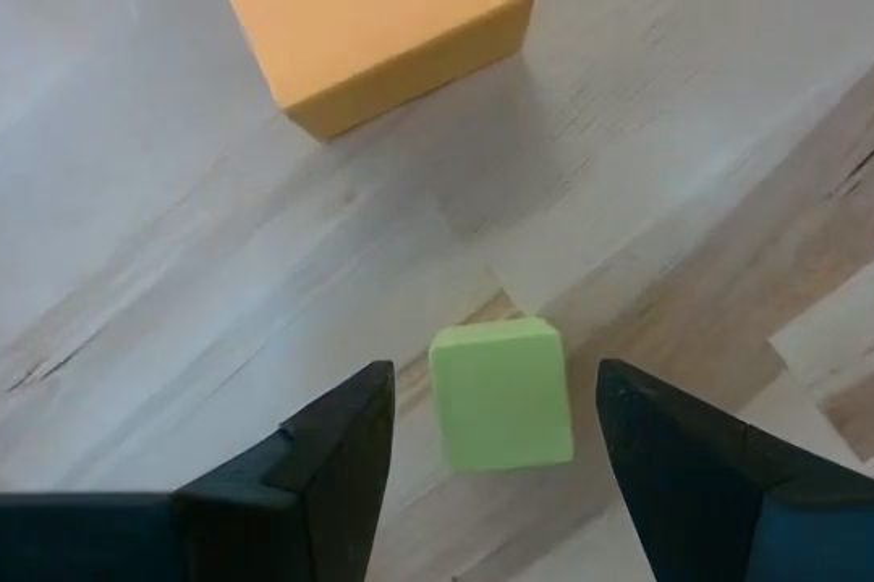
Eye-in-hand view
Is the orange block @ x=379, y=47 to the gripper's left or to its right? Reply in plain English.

The answer is left.

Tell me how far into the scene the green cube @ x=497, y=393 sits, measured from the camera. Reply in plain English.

Depth: 4.4 in.

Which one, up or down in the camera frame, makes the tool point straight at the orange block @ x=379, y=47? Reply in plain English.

Up, in the camera frame.

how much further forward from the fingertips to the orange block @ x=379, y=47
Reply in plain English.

The orange block @ x=379, y=47 is 1.1 in ahead.

